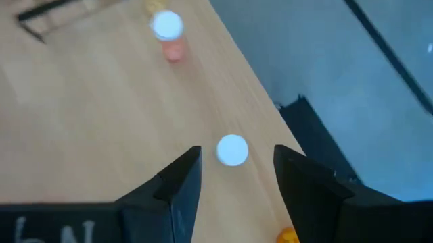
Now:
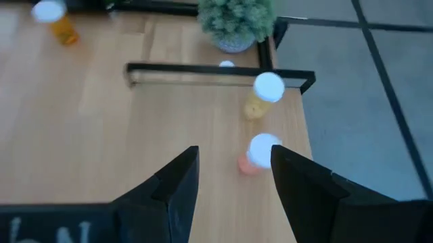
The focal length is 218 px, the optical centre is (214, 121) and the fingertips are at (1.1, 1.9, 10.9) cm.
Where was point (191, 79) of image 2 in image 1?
[93, 6]
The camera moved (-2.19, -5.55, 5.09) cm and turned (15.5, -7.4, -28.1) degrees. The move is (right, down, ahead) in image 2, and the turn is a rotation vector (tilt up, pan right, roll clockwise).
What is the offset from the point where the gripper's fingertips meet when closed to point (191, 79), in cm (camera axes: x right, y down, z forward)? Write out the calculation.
In image 1: (93, 6)
Lens distortion: small, but the point shifts too little to triangulate reliably
Estimated depth ≈ 24.6 cm
Right of the camera = (x − centre x) × depth ÷ focal length = (191 − 214) × 24.6 ÷ 218 = -2.6 cm
Down from the camera = (y − centre y) × depth ÷ focal length = (79 − 121) × 24.6 ÷ 218 = -4.7 cm
Offset = (right, down, depth) − fingertips = (-2.6, -4.7, 24.6) − (1.1, 1.9, 10.9) = (-3.7, -6.6, 13.7) cm
Between the fingers? no
